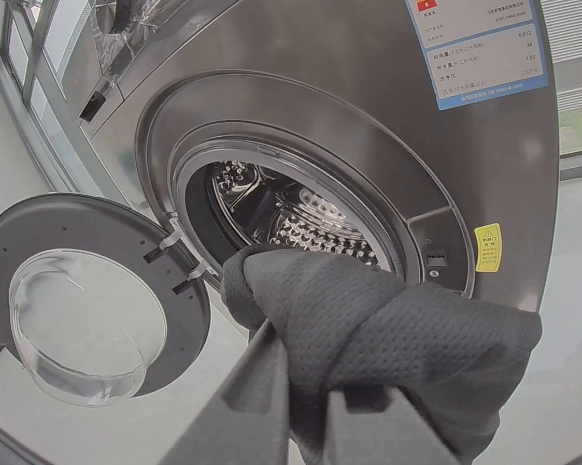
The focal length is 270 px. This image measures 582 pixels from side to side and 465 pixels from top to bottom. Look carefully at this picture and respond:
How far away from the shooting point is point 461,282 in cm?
22.7

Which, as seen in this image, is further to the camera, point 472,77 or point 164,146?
point 164,146

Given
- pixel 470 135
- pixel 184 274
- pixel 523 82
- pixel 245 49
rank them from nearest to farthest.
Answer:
pixel 523 82, pixel 470 135, pixel 245 49, pixel 184 274

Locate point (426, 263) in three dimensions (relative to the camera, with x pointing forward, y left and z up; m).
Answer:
(0.236, -0.124, -0.032)

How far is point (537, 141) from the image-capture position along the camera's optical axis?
0.117 metres

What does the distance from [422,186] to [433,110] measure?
61 mm

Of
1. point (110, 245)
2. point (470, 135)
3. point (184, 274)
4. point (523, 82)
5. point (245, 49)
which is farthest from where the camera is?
point (184, 274)

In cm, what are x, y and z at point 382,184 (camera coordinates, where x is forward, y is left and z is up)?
(20.0, -7.1, 3.6)

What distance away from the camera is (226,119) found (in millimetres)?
227

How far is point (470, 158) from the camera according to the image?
146mm

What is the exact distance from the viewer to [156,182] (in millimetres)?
373

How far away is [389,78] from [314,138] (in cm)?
7.8

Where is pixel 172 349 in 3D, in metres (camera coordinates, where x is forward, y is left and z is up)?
(0.504, 0.229, -0.238)

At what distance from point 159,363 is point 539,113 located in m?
0.659

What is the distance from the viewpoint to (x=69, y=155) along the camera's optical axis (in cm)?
270.2

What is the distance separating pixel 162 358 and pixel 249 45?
0.568 m

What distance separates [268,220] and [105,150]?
0.393m

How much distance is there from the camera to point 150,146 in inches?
12.34

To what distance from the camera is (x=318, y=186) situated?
22.5 centimetres

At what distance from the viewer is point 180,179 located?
1.061 feet

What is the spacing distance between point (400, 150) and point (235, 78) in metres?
0.137

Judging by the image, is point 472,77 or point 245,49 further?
point 245,49

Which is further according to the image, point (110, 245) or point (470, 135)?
point (110, 245)
